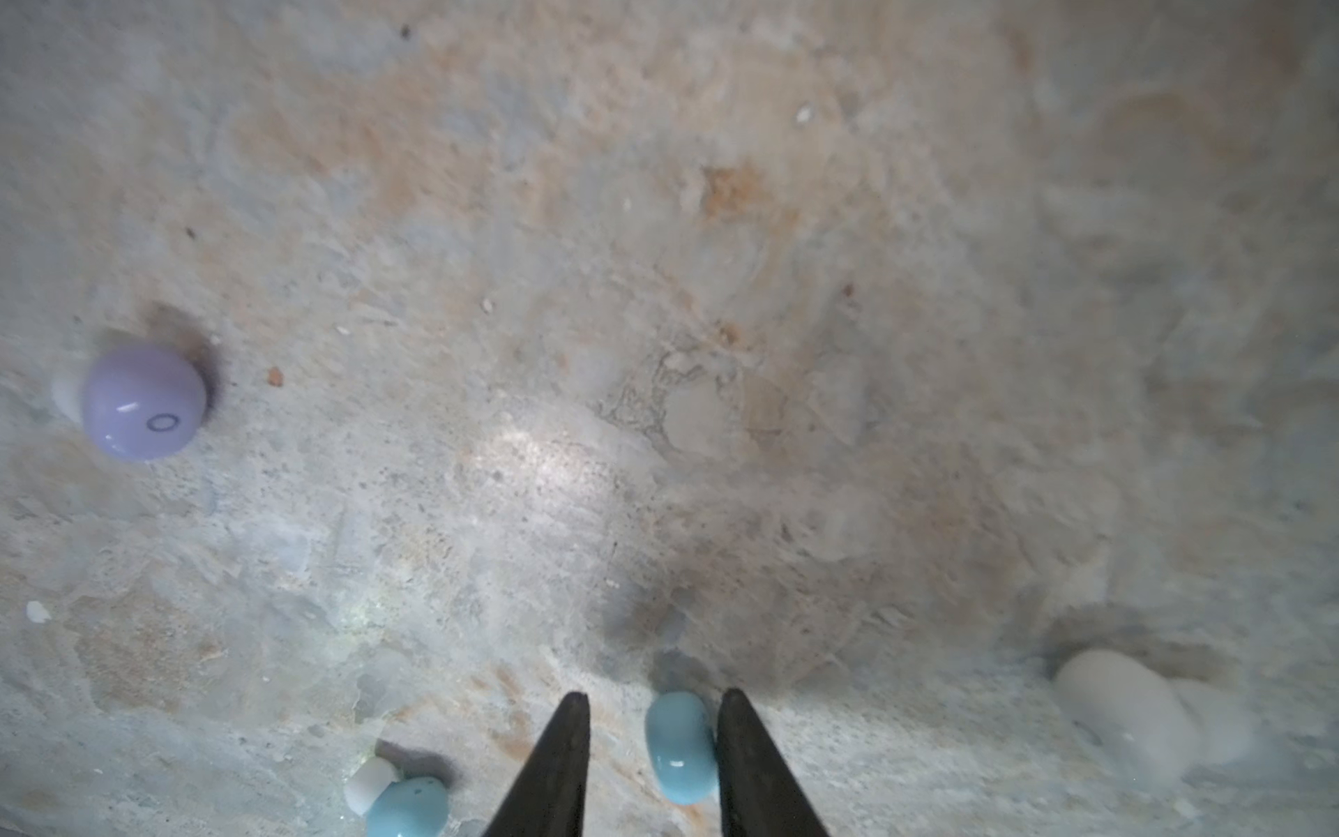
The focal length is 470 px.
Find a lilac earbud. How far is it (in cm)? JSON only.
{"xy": [141, 399], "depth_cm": 8.1}
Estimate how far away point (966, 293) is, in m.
0.07
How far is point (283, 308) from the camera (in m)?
0.08
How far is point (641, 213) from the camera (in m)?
0.07
